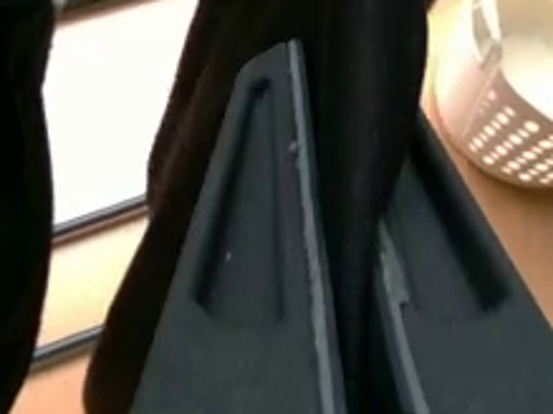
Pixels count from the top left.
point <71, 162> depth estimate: 1.31 m
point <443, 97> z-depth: 1.34 m
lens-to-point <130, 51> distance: 1.38 m
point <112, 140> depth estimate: 1.33 m
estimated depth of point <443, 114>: 1.36 m
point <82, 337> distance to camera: 1.22 m
